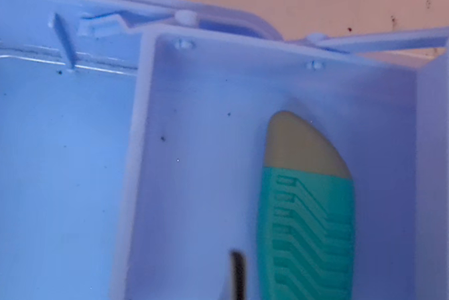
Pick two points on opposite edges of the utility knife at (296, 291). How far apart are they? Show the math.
Real size ~ 3.0 cm
Opposite edges: (260, 291), (350, 291)
Size in the image = 350 - 260 = 90 px
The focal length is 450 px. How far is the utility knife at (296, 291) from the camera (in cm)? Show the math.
Distance from the camera = focal length * real size / size in the image = 450 * 3.0 / 90 = 15.0 cm
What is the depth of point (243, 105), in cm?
16.7
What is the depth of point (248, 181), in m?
0.162
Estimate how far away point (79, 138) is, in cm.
23.0
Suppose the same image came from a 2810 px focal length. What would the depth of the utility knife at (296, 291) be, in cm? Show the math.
Distance from the camera = focal length * real size / size in the image = 2810 * 3.0 / 90 = 93.7 cm
